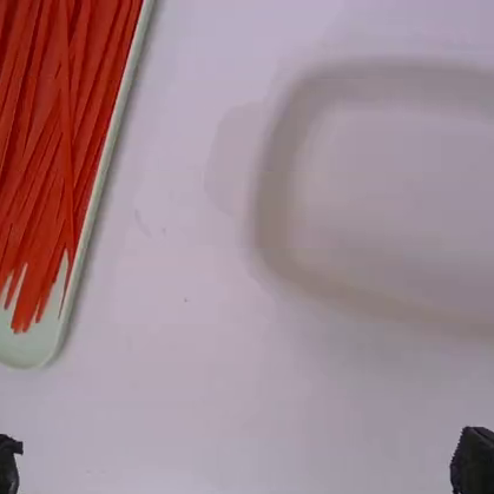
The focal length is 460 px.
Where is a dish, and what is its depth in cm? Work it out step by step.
Position in the image: (422, 195)
Edges: (422, 320), (452, 67)
Apparent size = sqrt((452 - 422)^2 + (320 - 67)^2) = 255 px
Real size ≈ 14.5 cm
Depth = focal length * real size / apparent size = 460 * 14.5 / 255 = 26.2 cm
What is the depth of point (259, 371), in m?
0.297
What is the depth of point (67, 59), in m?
0.315
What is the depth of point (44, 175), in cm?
32.6
